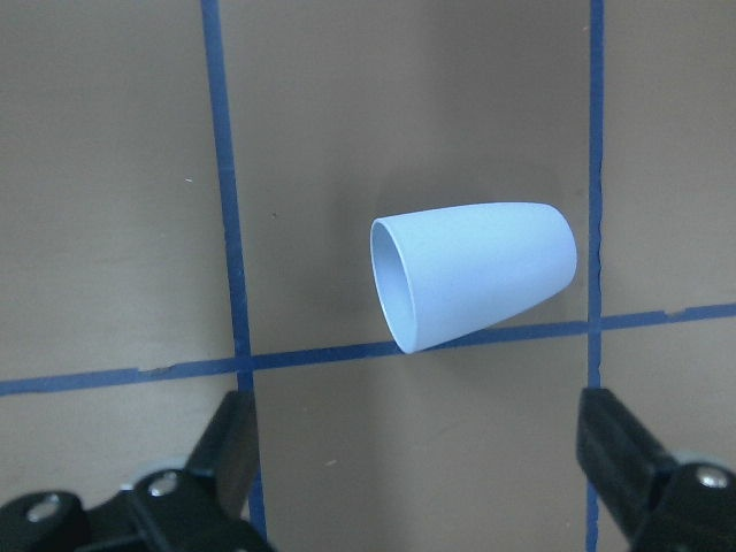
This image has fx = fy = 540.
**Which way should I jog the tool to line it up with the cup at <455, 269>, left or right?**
Confirmed: right.

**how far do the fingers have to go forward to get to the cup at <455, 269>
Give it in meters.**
Estimated 0.127 m.

